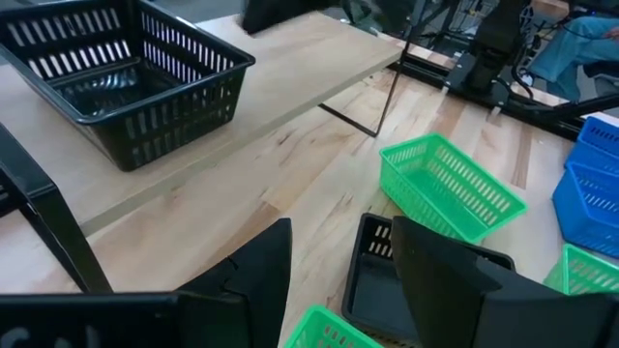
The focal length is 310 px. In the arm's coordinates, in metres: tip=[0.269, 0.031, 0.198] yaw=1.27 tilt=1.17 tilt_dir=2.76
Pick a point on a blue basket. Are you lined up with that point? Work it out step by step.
Blue basket: pixel (587, 217)
Going straight down, the gripper lands: below the image
Error right in the image ≈ 0.351 m
Error up in the image ≈ 0.169 m
Image right, in the arm's axes = (cos(yaw), sin(yaw)) = (cos(1.27), sin(1.27)) = (0.296, 0.955)
Image up, in the arm's axes = (-sin(yaw), cos(yaw)) = (-0.955, 0.296)
Move = error right × image right + error up × image up = 0.351 × (0.296, 0.955) + 0.169 × (-0.955, 0.296) = (-0.057, 0.385) m
Target = tip + move = (0.269, 0.031) + (-0.057, 0.385) = (0.212, 0.416) m
Distance to move = √((-0.057)² + 0.385²) = 0.389 m
Lined up (within 0.02 m)? 0.389 ≥ 0.02, so no
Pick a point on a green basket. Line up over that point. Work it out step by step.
Green basket: pixel (446, 192)
Going straight down, the gripper lands: below the image
Error right in the image ≈ 0.218 m
Error up in the image ≈ 0.237 m
Image right, in the arm's axes = (cos(yaw), sin(yaw)) = (cos(1.27), sin(1.27)) = (0.296, 0.955)
Image up, in the arm's axes = (-sin(yaw), cos(yaw)) = (-0.955, 0.296)
Move = error right × image right + error up × image up = 0.218 × (0.296, 0.955) + 0.237 × (-0.955, 0.296) = (-0.162, 0.278) m
Target = tip + move = (0.269, 0.031) + (-0.162, 0.278) = (0.107, 0.309) m
Distance to move = √((-0.162)² + 0.278²) = 0.322 m
Lined up already (within 0.02 m)? 0.322 ≥ 0.02, so no
